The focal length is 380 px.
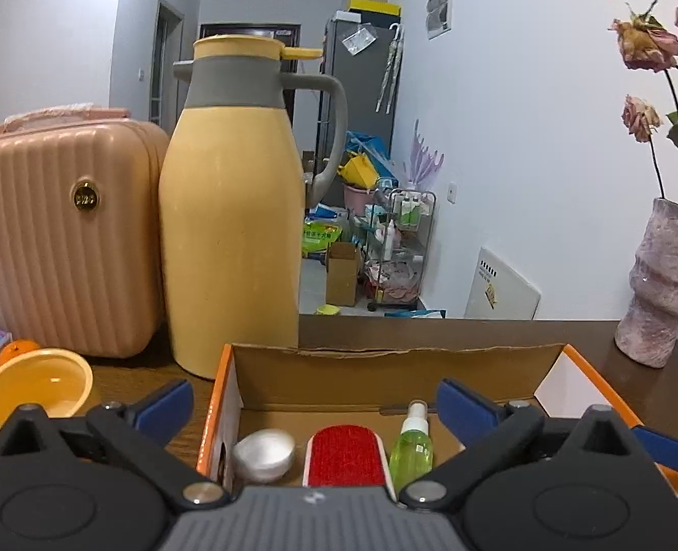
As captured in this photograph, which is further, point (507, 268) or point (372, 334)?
point (507, 268)

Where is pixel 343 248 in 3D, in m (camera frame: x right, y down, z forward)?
(0.029, -0.159, 2.248)

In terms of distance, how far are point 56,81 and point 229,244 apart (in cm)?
269.3

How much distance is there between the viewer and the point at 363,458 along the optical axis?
9.07 inches

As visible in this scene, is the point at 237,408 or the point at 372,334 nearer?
the point at 237,408

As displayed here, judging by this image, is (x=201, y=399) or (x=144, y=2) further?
(x=144, y=2)

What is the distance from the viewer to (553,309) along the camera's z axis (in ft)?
3.313

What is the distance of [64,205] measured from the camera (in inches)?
10.38

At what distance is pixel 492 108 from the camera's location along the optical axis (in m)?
1.356

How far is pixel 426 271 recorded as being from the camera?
6.730ft

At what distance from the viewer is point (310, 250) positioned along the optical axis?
264.9 cm

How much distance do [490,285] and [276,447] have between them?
49.60 inches

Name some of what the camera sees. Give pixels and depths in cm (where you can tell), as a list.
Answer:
- yellow mug [27, 397]
- yellow thermos jug [231, 213]: 29.9 cm
- red lint brush [346, 455]: 23.4 cm
- green spray bottle [413, 450]: 25.5 cm
- pink ribbed case [37, 233]: 26.7 cm

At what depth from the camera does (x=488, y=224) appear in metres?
1.419

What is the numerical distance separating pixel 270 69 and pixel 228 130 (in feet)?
0.221

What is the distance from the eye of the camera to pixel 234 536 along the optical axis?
46 mm

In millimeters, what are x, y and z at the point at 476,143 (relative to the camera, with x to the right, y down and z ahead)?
(602, -572, 1517)

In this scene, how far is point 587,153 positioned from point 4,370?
1.221m
